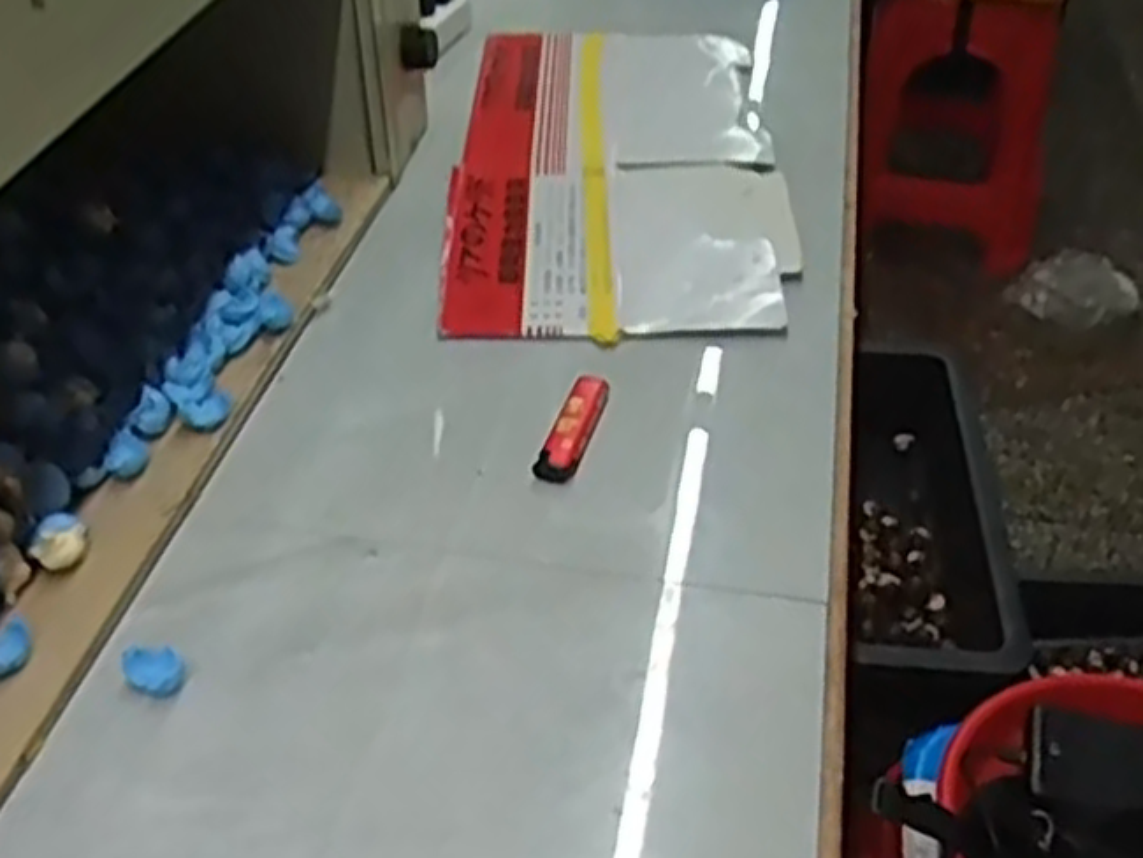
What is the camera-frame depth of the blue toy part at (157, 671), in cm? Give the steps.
Edge pixels: (122, 670), (186, 670)
True size parallel to the image plane: about 2.8 cm
Size in the image = 186 - 122 = 64 px
Focal length: about 1200 px
Distance = focal length * true size / size in the image = 1200 * 2.8 / 64 = 52.5 cm
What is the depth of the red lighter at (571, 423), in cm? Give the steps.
Edge pixels: (599, 377), (548, 482)
True size parallel to the image plane: about 6.2 cm
Size in the image = sqrt((599 - 548)^2 + (482 - 377)^2) = 117 px
Distance = focal length * true size / size in the image = 1200 * 6.2 / 117 = 63.6 cm
